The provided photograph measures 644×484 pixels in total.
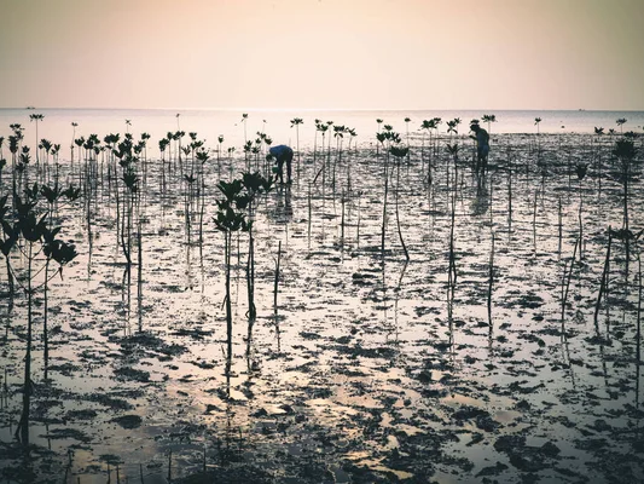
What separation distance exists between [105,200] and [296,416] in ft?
59.2

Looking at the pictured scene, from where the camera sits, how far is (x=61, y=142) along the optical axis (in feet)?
169

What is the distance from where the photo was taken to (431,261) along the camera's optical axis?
533 inches

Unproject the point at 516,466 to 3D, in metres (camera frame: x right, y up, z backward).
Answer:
(1.75, -2.02, -5.65)

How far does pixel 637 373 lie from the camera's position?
24.9 feet

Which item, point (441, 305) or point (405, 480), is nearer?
point (405, 480)

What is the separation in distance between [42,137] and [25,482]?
58.2m

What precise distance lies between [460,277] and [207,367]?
236 inches

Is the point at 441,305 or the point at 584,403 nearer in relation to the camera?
the point at 584,403

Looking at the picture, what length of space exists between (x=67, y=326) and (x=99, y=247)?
19.0 ft

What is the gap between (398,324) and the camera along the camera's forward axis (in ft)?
31.5

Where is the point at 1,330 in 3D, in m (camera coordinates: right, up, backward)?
(-4.70, -1.30, -9.07)

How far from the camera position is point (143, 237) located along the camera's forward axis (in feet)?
53.4

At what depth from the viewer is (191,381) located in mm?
7501

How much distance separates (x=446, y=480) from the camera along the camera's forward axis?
5.44 meters

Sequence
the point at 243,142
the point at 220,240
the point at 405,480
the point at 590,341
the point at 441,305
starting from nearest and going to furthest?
1. the point at 405,480
2. the point at 590,341
3. the point at 441,305
4. the point at 220,240
5. the point at 243,142

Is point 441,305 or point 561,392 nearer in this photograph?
point 561,392

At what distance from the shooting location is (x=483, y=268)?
12922 millimetres

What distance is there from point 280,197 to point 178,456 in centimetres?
1829

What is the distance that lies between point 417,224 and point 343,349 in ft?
32.8

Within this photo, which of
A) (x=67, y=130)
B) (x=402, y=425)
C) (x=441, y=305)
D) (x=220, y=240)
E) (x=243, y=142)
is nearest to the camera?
(x=402, y=425)

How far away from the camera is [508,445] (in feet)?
19.7

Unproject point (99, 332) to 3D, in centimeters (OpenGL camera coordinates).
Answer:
(-329, -133, -917)
